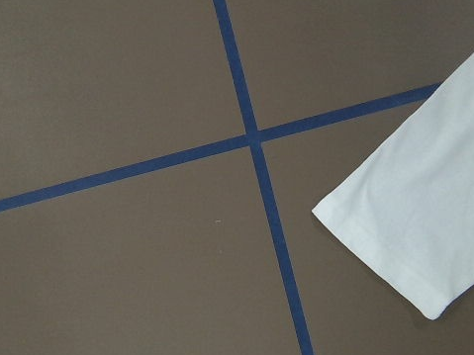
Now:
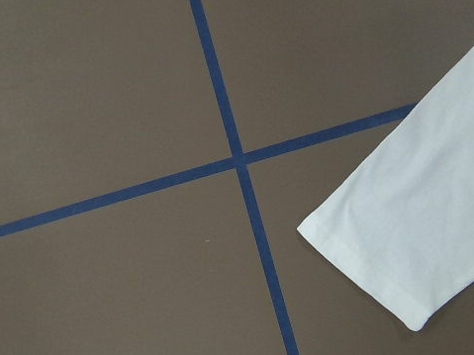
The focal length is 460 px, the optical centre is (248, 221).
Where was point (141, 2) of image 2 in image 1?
out of view
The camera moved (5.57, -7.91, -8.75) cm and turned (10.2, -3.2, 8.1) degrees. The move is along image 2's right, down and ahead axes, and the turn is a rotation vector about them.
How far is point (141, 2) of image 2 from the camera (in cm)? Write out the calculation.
Same point in image 1: out of view, so can't triangulate
Estimated depth ≈ 41.8 cm
